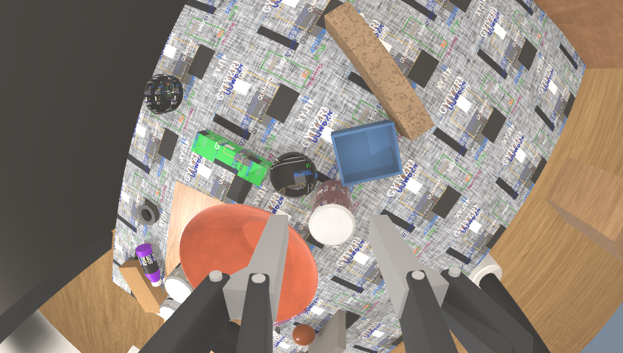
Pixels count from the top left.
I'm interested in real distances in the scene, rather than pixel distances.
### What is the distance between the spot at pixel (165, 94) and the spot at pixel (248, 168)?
23.6cm

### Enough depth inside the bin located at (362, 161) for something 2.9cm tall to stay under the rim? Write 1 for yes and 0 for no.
1

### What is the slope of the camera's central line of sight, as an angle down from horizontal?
73°

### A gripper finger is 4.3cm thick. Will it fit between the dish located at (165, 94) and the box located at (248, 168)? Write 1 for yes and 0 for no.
1

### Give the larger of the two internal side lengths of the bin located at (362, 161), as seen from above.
9.1cm

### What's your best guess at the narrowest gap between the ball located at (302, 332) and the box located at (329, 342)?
1.1cm

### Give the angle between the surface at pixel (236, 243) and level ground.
45°

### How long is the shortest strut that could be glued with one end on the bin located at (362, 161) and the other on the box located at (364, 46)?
0.5cm

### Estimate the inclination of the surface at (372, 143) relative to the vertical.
90°

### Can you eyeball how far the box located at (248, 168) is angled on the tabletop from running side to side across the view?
27°

